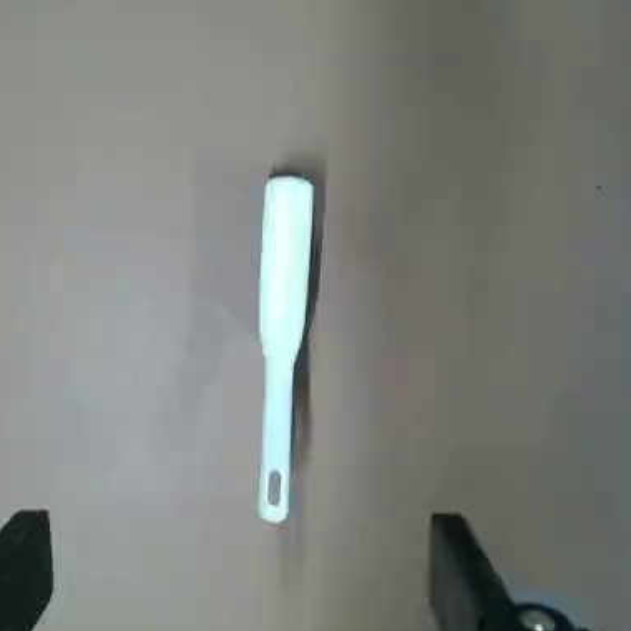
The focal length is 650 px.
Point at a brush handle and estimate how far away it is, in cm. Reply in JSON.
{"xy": [273, 492], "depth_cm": 52.4}
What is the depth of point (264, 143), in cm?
55.4
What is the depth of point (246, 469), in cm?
60.1
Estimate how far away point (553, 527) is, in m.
0.607
